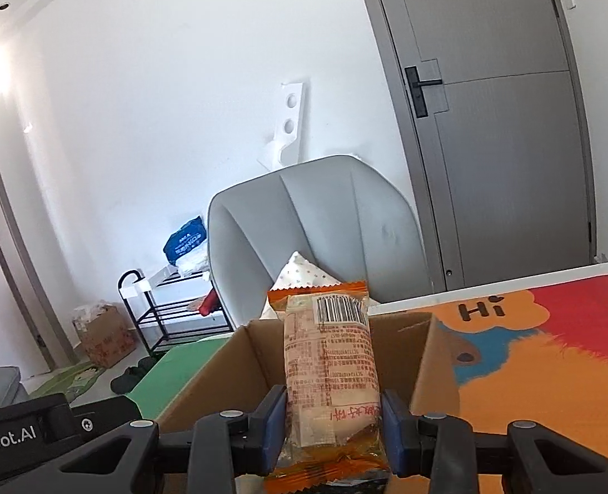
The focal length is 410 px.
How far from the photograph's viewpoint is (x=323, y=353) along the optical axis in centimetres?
13.8

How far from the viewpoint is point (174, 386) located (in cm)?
45.7

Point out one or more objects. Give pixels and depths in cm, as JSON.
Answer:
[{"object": "orange bar", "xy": [329, 369], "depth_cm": 13.3}, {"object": "box", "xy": [435, 358], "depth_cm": 22.1}]

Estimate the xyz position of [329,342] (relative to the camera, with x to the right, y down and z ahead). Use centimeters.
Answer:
(0.9, 3.3, 14.2)

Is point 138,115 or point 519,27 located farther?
point 138,115

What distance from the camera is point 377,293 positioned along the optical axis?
922 millimetres

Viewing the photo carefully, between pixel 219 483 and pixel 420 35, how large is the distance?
184.1 cm

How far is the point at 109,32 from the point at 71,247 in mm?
1326

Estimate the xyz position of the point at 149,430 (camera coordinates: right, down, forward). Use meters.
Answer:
(-0.036, 0.040, 0.083)

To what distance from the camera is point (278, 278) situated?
873 mm

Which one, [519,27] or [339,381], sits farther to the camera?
[519,27]

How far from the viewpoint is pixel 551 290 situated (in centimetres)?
41.0

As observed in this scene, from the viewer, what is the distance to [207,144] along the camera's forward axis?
6.358 ft

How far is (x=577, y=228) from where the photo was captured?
164.6 cm

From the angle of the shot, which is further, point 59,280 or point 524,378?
point 59,280

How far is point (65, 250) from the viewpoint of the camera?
2379 millimetres

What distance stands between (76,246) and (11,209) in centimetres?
56.4

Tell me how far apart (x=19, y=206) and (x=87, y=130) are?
0.759 metres
